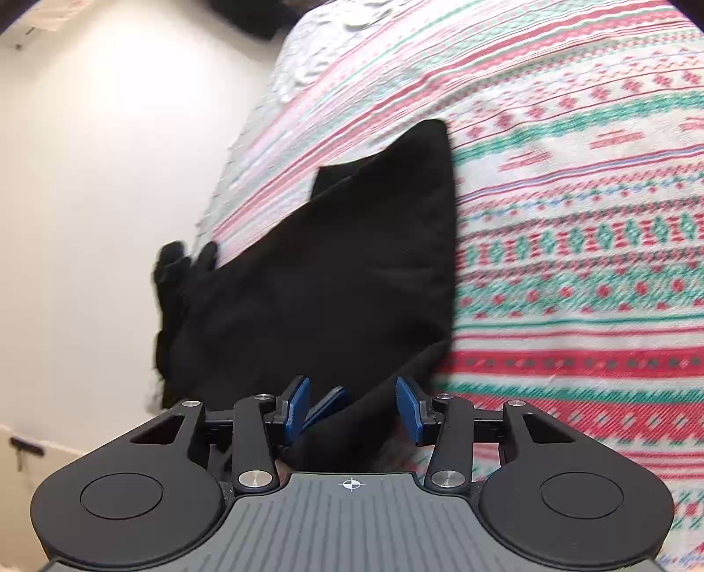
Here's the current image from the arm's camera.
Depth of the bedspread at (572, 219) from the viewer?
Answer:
about 148 millimetres
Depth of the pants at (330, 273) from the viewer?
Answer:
about 295 millimetres
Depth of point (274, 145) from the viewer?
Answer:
about 631 millimetres
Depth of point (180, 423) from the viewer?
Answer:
about 75 millimetres
